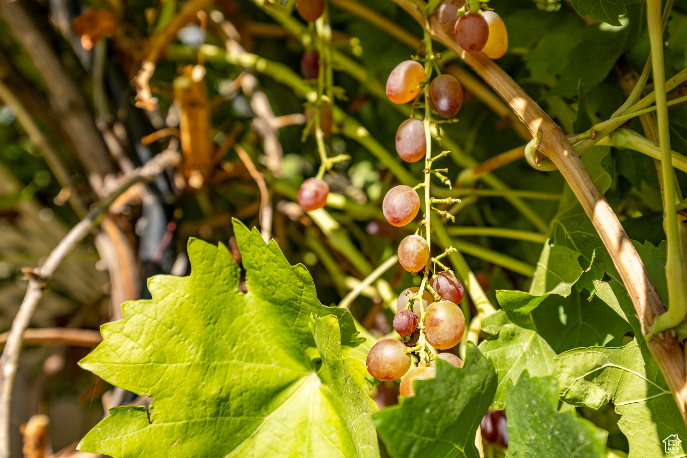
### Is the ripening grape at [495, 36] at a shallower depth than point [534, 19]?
yes

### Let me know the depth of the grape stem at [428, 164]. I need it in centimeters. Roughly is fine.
21 cm

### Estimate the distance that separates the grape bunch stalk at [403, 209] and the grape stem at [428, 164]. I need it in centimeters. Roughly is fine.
2 cm

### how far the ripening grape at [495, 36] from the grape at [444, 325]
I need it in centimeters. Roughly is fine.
11 cm

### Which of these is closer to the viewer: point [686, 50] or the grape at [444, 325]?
the grape at [444, 325]

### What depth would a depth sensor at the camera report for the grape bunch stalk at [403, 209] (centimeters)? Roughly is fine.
20 cm

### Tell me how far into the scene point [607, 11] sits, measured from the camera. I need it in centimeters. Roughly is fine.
21 cm

